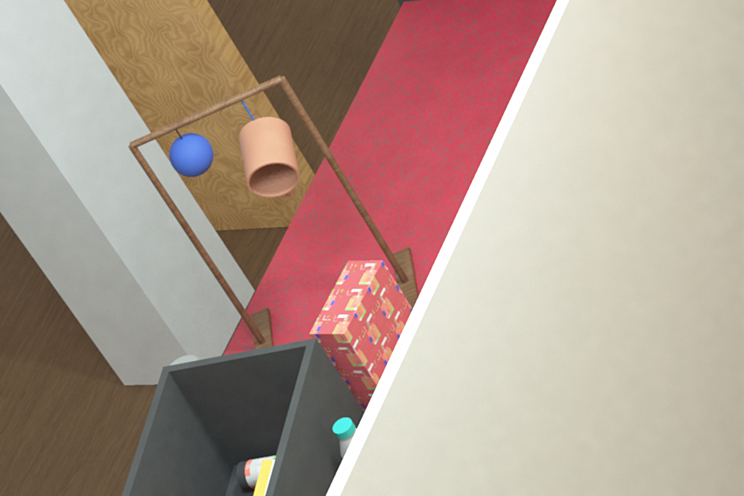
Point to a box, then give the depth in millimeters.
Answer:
(363, 325), 4334 millimeters

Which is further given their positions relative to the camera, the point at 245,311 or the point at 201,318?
the point at 201,318

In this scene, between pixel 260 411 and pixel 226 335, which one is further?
pixel 226 335

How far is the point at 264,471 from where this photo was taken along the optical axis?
4256mm

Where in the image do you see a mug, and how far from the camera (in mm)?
[269,157], 4358 mm

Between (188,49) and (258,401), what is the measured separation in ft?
5.007

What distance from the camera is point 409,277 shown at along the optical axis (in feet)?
15.202

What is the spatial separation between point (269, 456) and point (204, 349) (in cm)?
136.6

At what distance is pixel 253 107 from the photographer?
583.1 centimetres

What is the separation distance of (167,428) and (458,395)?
1.759 feet

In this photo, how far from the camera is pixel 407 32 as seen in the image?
202.46 inches

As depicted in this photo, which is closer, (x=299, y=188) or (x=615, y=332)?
(x=615, y=332)

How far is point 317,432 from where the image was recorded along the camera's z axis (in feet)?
13.886

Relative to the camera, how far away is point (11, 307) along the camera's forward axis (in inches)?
248.88

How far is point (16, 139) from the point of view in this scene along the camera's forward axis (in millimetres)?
5451

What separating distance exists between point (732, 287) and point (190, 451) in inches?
37.42

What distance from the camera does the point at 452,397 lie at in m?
4.009

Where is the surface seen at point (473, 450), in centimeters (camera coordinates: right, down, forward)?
(13.9, 27.9, 404.7)

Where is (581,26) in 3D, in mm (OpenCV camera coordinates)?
(311, -328, 4353)
